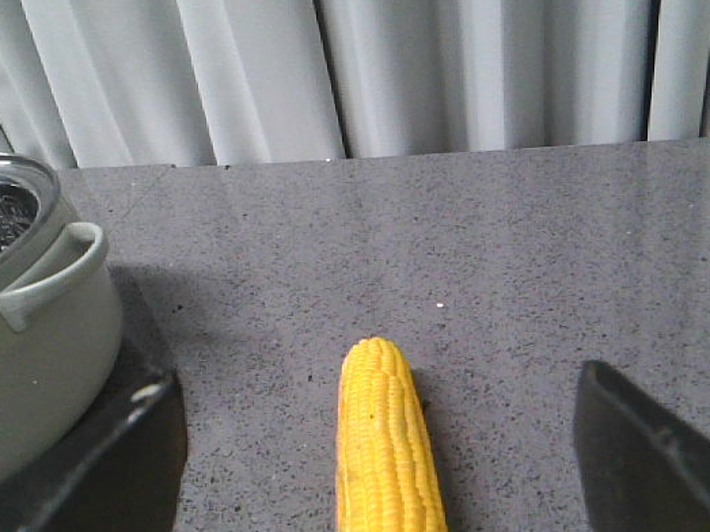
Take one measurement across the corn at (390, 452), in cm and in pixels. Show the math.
Real span ≈ 4.7 cm
Opposite edges: (337, 454), (432, 452)
Apparent span = √((432 − 337)² + (454 − 452)²) = 95 px
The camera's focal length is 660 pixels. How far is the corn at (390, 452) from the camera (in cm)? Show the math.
Distance from the camera = focal length × real span / apparent span = 660 × 4.7 / 95 = 32.7 cm
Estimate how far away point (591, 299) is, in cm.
45.9
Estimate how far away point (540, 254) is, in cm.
51.2
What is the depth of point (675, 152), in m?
0.61
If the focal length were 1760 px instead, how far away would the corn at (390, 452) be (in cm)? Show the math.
Distance from the camera = focal length × real span / apparent span = 1760 × 4.7 / 95 = 87.1 cm
